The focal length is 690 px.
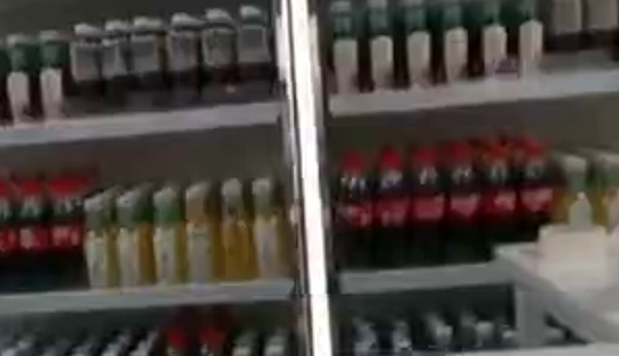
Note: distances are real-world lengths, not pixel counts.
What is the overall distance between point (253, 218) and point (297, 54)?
0.365 meters

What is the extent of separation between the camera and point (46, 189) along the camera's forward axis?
147.4cm

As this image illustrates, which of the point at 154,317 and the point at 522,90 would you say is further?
the point at 154,317

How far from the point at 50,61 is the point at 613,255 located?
1147 millimetres

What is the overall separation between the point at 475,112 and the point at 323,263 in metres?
0.634

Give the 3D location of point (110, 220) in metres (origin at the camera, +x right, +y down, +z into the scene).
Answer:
(-0.430, 0.091, 1.444)

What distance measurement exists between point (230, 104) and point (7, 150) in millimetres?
687

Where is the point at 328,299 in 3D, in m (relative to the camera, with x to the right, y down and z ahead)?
(0.032, 0.231, 1.299)

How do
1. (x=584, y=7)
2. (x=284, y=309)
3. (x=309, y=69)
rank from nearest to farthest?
(x=309, y=69) < (x=584, y=7) < (x=284, y=309)

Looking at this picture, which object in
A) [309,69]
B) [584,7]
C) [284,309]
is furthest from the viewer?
[284,309]

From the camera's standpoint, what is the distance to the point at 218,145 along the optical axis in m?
1.764

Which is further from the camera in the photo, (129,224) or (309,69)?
(129,224)

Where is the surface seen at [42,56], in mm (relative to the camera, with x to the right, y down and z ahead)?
(-577, -260, 1452)

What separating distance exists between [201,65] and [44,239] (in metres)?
0.498

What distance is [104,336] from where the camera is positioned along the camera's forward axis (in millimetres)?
1579

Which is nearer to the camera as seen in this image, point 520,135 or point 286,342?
point 286,342

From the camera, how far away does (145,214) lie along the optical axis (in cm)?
145.0

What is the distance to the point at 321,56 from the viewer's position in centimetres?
130.8

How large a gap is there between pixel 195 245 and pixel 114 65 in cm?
41.7

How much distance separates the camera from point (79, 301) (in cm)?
139.3

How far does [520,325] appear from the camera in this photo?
1.224 metres

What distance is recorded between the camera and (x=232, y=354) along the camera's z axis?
141.5 cm

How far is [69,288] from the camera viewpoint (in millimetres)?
1417
